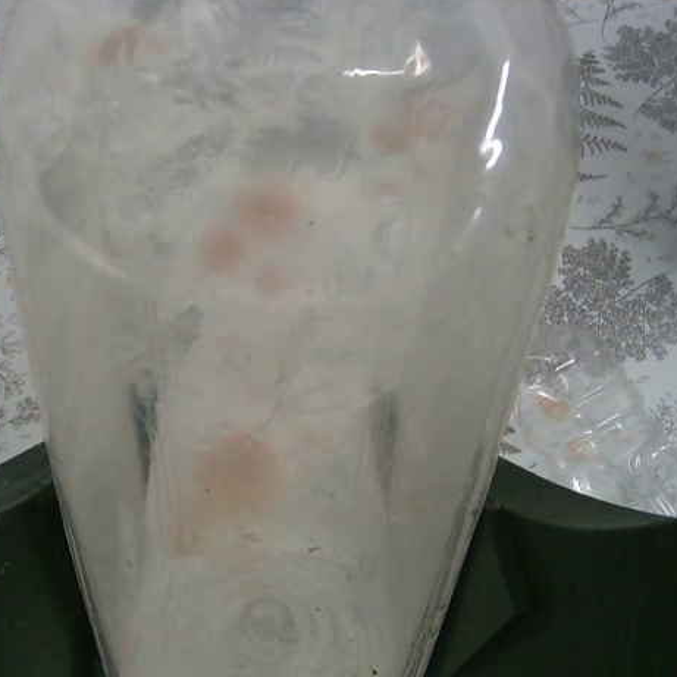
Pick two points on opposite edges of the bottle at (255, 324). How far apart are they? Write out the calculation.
True size ≈ 31.4 cm
Edge pixels: (25, 324), (533, 324)
Size in the image = 533 - 25 = 508 px
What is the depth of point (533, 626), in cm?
6.1
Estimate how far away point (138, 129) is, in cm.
31.1
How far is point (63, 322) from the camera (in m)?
0.329
